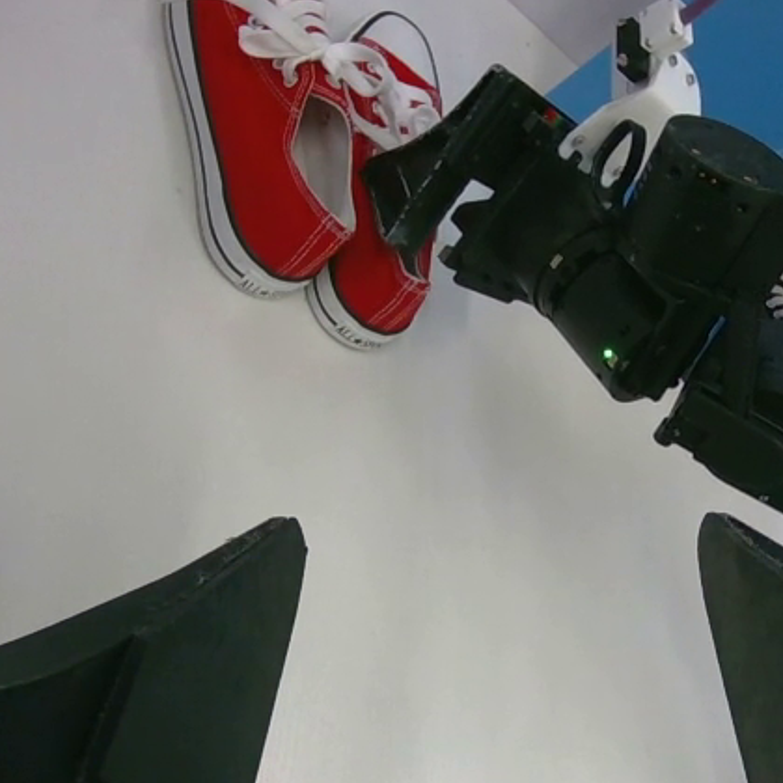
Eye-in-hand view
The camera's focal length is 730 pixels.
1. To centre the red shoe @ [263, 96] in the shot, which way should the camera pan, left or right?
Left.
2. Looking through the wrist camera, on which side of the gripper would you find the red shoe: right or left?
Left.
